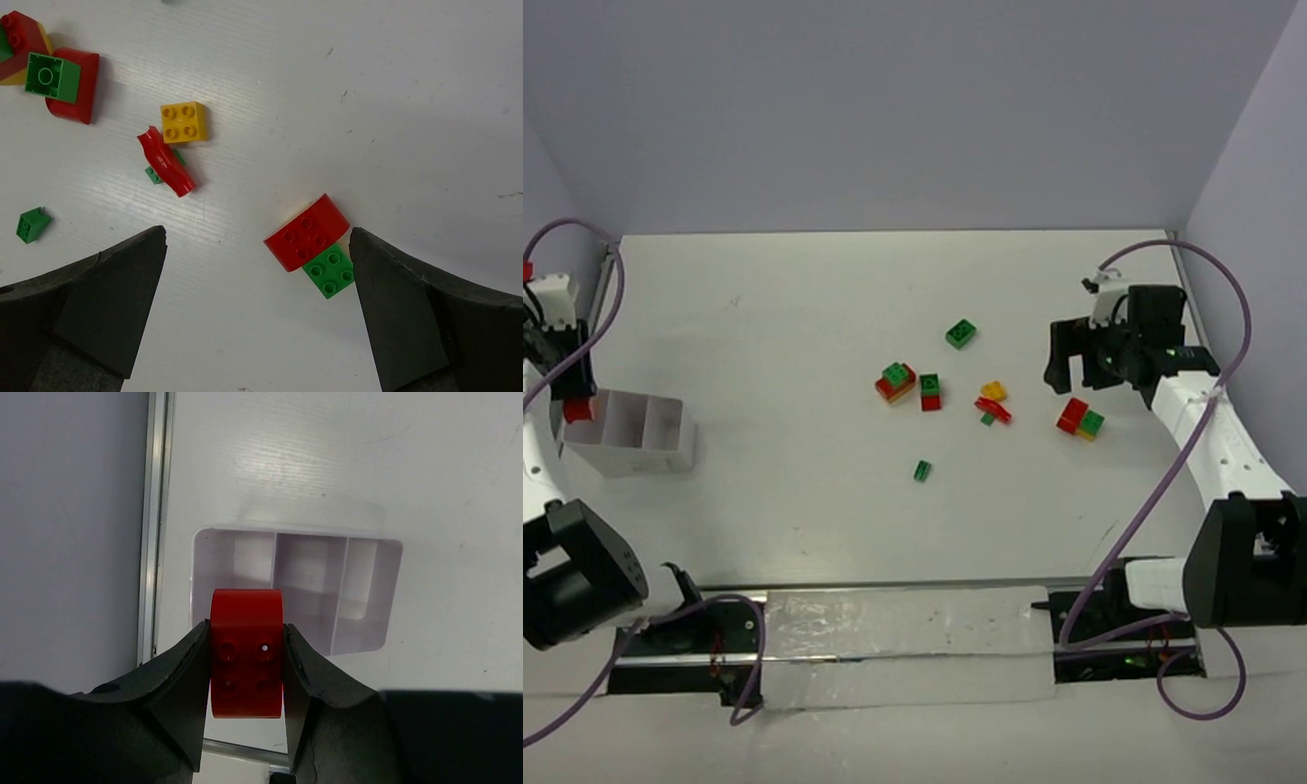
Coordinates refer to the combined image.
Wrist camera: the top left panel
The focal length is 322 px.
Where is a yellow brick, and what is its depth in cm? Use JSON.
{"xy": [184, 123], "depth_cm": 26.1}
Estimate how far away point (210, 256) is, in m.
0.290
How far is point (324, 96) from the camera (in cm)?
26.0
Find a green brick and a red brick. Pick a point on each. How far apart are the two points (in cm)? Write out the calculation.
Green brick: at (329, 270), depth ~ 23.6 cm
Red brick: at (306, 233), depth ~ 23.6 cm
Gap in the image plane ~ 3.2 cm
Depth gap = 23.6 - 23.6 = 0.0 cm
Straight-line distance = sqrt(gap in the image plane**2 + depth gap**2) = sqrt(3.2**2 + 0.0**2) = 3.2 cm
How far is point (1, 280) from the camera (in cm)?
32.8
